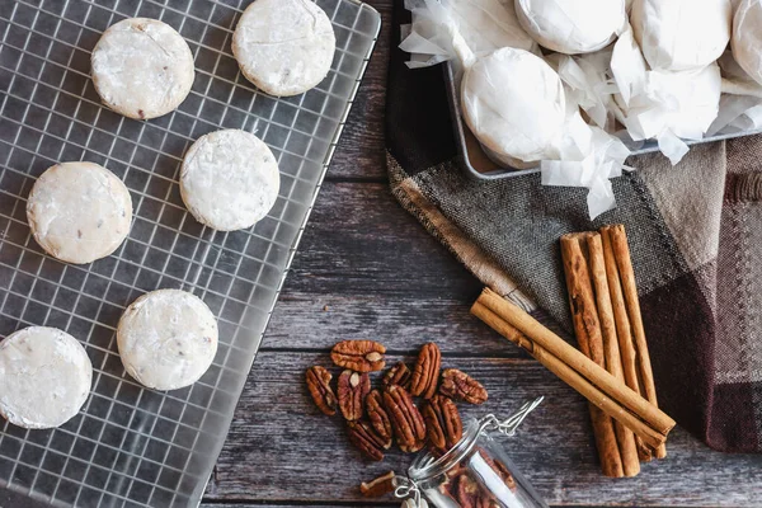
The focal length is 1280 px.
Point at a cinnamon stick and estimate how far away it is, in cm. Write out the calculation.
Pixel: (589, 342)
Edges: (572, 235), (612, 476)
Span in pixels = sqrt((612 - 572)**2 + (476 - 235)**2) = 244 px
Physical span ~ 13.4 cm
Distance = focal length * physical span / span in pixels = 1280 * 13.4 / 244 = 70.3 cm
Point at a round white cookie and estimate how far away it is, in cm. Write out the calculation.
Pixel: (79, 212)
Edges: (27, 201), (130, 222)
Span in pixels = sqrt((130 - 27)**2 + (222 - 201)**2) = 105 px
Physical span ~ 5.2 cm
Distance = focal length * physical span / span in pixels = 1280 * 5.2 / 105 = 63.4 cm
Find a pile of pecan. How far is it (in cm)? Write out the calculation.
Pixel: (394, 399)
Edges: (307, 382), (483, 401)
Span in pixels = sqrt((483 - 307)**2 + (401 - 382)**2) = 177 px
Physical span ~ 9.8 cm
Distance = focal length * physical span / span in pixels = 1280 * 9.8 / 177 = 70.9 cm
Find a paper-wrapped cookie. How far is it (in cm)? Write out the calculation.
Pixel: (513, 106)
Edges: (490, 53), (539, 160)
Span in pixels = sqrt((539 - 490)**2 + (160 - 53)**2) = 118 px
Physical span ~ 5.9 cm
Distance = focal length * physical span / span in pixels = 1280 * 5.9 / 118 = 64.0 cm
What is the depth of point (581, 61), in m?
0.662
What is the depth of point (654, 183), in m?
0.707
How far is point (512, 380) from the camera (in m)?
0.722
